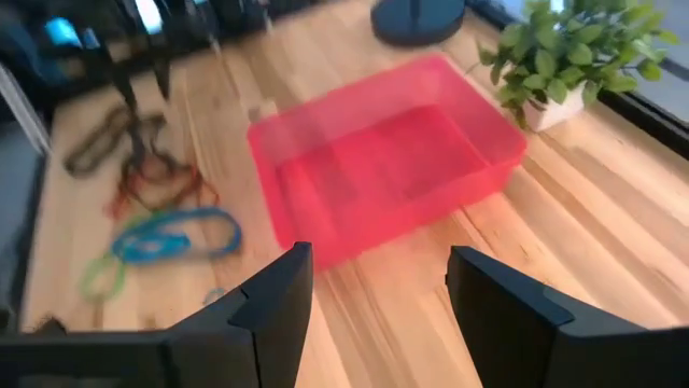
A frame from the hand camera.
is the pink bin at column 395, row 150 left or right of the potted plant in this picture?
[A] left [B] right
A

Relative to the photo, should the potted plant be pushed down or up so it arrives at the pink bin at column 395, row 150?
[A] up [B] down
B

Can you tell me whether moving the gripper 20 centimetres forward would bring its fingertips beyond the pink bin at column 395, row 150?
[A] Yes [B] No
B

